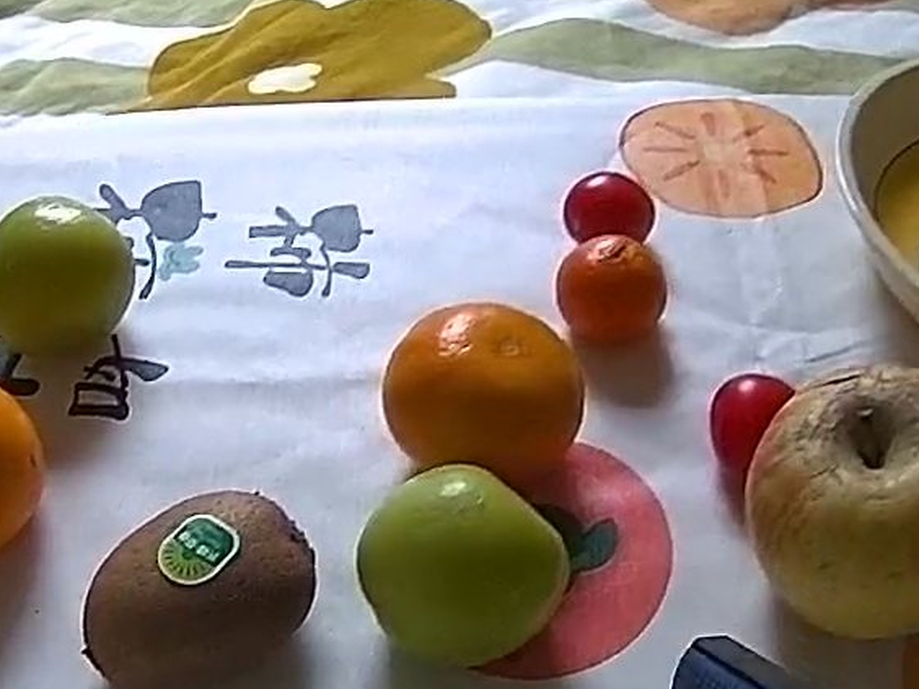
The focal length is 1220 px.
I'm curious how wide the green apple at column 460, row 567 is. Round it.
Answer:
5 centimetres
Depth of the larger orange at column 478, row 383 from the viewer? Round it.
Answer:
33 centimetres
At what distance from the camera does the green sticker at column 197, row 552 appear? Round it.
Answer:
31 centimetres
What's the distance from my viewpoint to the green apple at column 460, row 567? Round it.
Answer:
29 centimetres
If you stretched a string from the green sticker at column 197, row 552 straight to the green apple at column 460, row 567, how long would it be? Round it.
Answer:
7 centimetres
